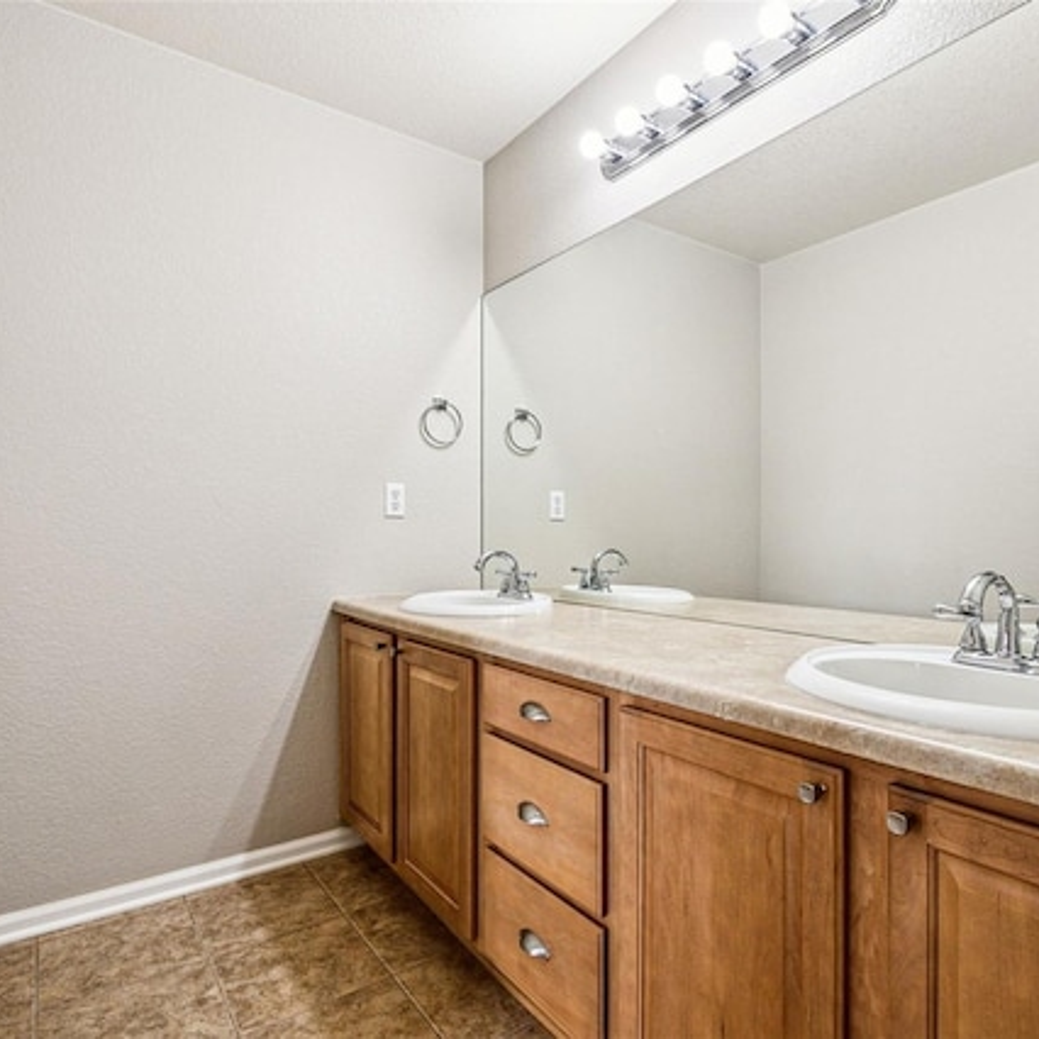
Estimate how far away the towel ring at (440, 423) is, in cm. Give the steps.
Edge pixels: (440, 397), (440, 450)
True size ≈ 19.2 cm
Size in pixels = 450 − 397 = 53 px
Focal length ≈ 700 px
Depth = focal length × true size / size in pixels = 700 × 19.2 / 53 = 253.6 cm
